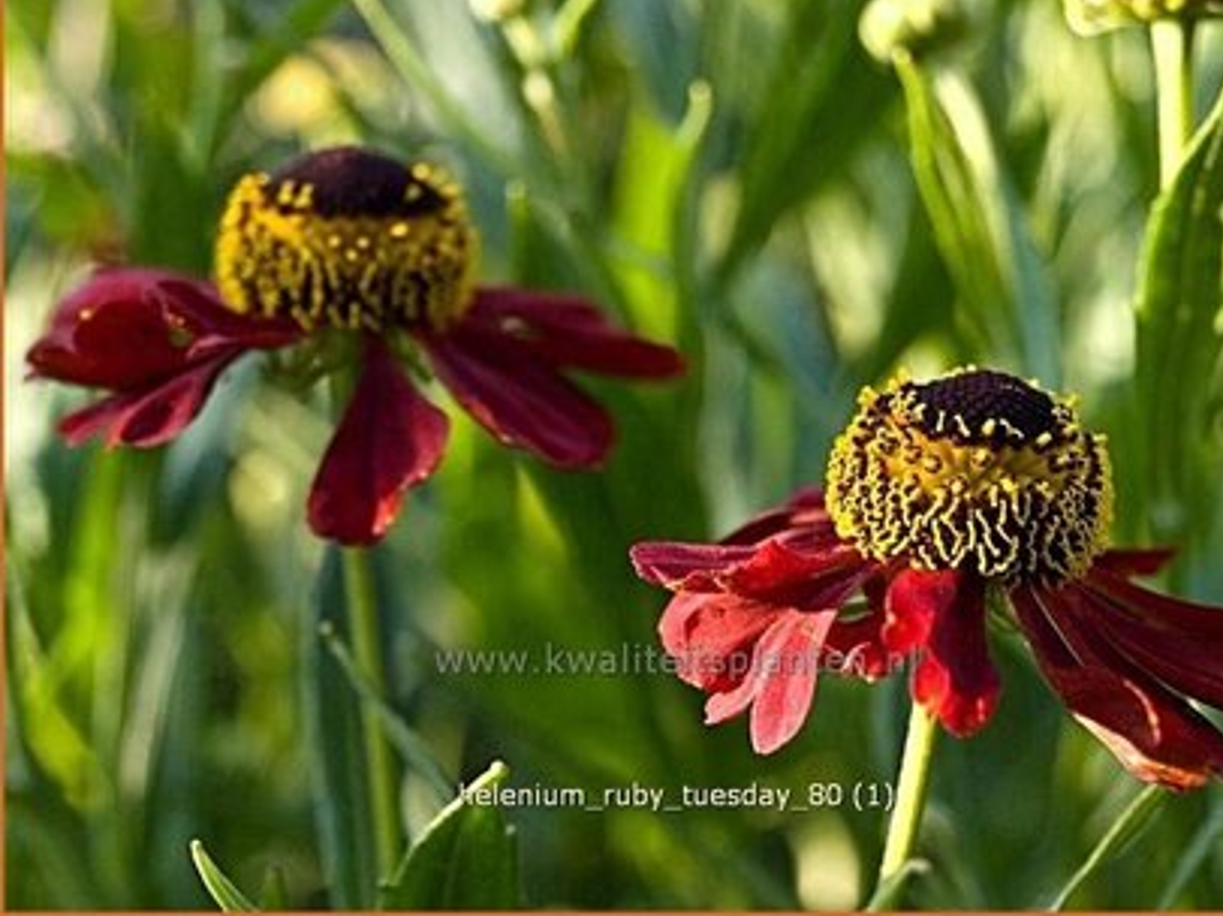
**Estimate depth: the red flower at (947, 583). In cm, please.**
I'd estimate 26 cm.

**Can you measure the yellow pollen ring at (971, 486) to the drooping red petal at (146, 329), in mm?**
Around 69 mm, point to point.

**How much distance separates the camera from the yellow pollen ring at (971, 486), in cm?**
The depth is 26 cm.

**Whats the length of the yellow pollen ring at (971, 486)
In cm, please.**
Maybe 2 cm.

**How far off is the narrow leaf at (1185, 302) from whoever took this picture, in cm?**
Roughly 29 cm.

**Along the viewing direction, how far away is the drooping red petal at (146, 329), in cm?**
Roughly 29 cm.

